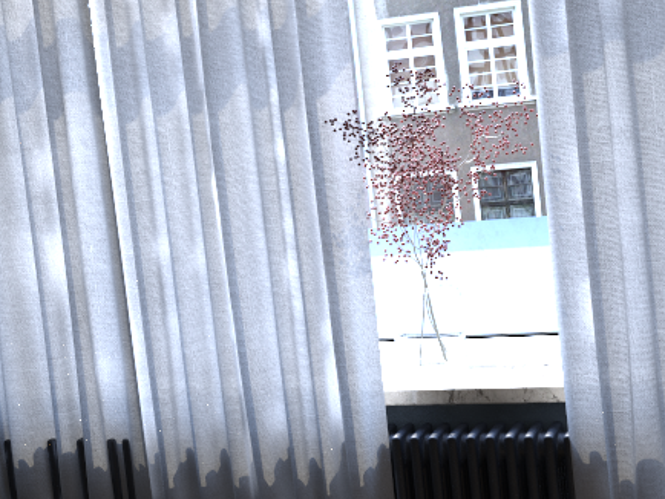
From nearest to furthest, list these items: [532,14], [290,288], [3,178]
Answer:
[532,14] < [290,288] < [3,178]

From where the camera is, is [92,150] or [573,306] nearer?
[573,306]

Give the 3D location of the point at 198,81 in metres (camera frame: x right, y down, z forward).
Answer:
(-0.33, -0.41, 3.30)

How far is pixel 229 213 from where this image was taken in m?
3.32

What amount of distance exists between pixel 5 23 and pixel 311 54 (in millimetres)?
868

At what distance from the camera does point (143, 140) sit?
3392 millimetres

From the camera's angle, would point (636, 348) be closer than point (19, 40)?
Yes

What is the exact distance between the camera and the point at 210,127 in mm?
3305

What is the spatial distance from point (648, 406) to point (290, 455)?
88cm

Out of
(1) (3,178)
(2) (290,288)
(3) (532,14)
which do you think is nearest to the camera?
(3) (532,14)

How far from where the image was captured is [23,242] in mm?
3608

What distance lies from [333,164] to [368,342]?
44cm

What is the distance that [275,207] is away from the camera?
10.8ft

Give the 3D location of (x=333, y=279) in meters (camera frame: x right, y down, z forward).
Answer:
(0.00, 0.07, 3.26)

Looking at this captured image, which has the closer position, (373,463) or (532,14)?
(532,14)

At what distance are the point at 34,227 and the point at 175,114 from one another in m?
0.52

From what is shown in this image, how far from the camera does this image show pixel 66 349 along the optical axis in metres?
3.61

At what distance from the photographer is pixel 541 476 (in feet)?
10.8

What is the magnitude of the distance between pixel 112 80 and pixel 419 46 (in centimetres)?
80

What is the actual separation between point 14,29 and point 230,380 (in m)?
1.07

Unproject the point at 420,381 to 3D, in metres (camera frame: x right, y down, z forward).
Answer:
(0.22, 0.33, 3.44)

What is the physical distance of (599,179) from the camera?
3029 mm

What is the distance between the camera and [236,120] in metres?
3.32
